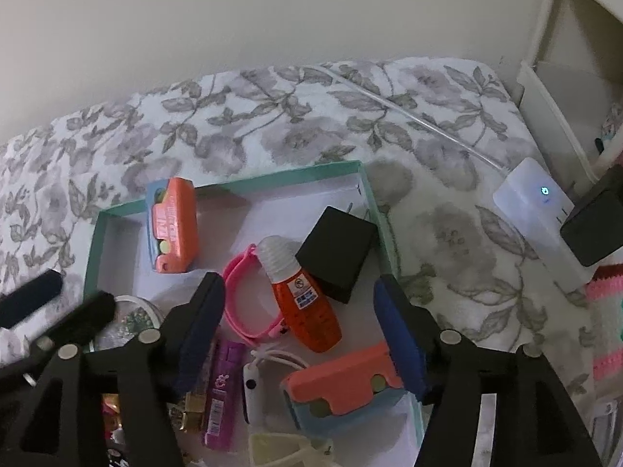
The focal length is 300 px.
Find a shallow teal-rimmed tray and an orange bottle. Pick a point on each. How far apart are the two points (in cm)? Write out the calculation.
Shallow teal-rimmed tray: pixel (240, 210), depth: about 23.5 cm
Orange bottle: pixel (306, 309), depth: about 15.7 cm
Offset in the image plane: about 7.2 cm
Depth offset = 23.5 - 15.7 = 7.8 cm
Distance = sqrt(offset in the image plane^2 + depth offset^2) = sqrt(7.2^2 + 7.8^2) = 10.6 cm
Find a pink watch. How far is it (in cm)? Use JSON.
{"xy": [243, 294], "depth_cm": 19.9}
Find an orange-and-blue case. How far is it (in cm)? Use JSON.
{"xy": [340, 396], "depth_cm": 12.7}
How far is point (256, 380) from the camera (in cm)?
13.9
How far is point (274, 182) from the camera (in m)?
0.223
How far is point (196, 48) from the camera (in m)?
0.336
